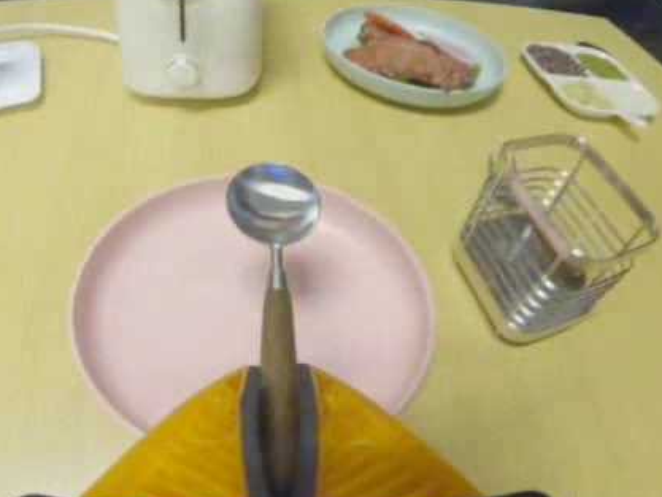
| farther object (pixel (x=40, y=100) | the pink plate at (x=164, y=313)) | pixel (x=40, y=100) |
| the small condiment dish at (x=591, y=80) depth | 56cm |
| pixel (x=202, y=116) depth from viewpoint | 43cm |
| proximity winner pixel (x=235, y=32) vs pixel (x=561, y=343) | pixel (x=561, y=343) |
